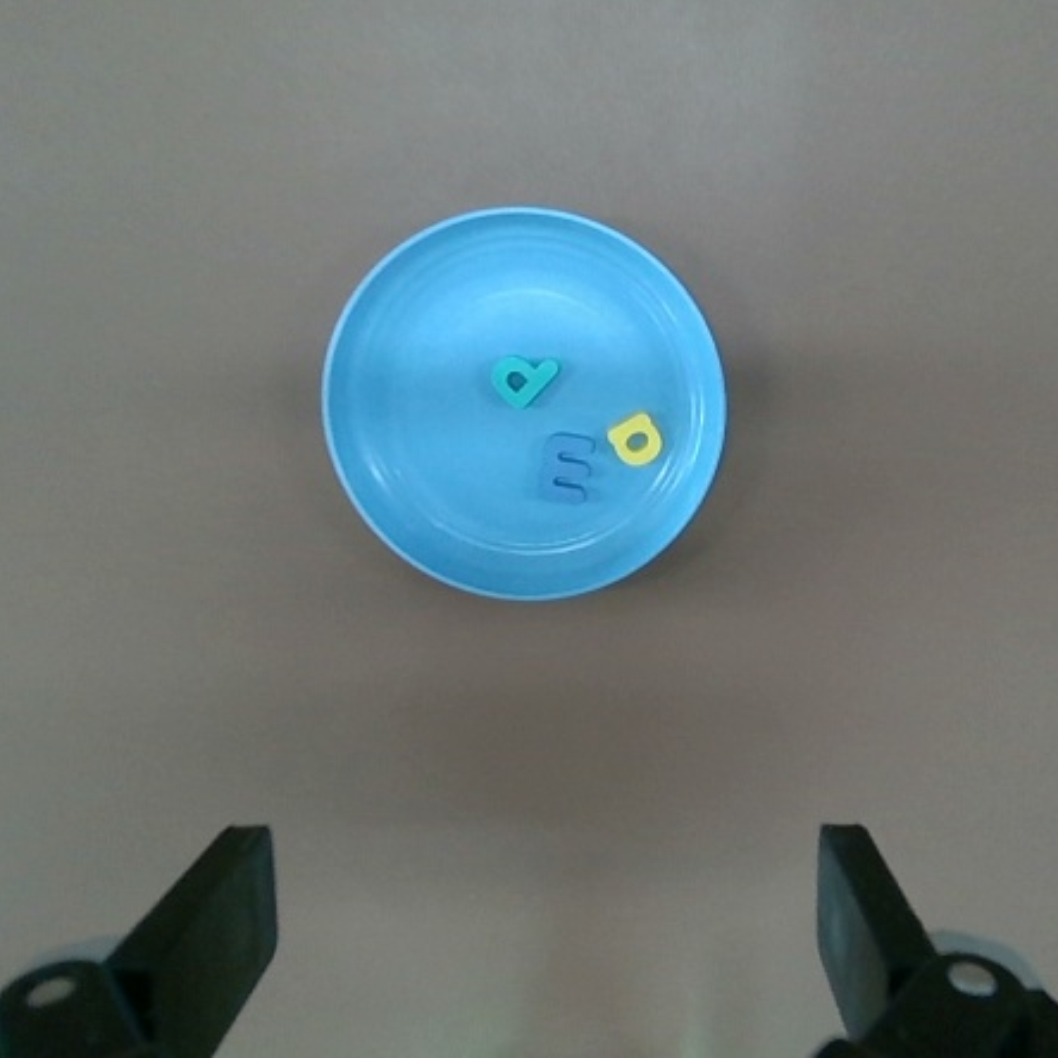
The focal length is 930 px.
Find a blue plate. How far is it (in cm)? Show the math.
Location: (523, 396)
Opposite edges: (338, 465), (711, 341)
Span in the image = √((711 − 338)² + (465 − 341)²) = 393 px
True span ≈ 19.5 cm
Distance = focal length × true span ÷ span in the image = 930 × 19.5 ÷ 393 = 46.1 cm
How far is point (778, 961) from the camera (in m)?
0.594
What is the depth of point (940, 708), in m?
0.539
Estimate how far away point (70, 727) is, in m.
0.534
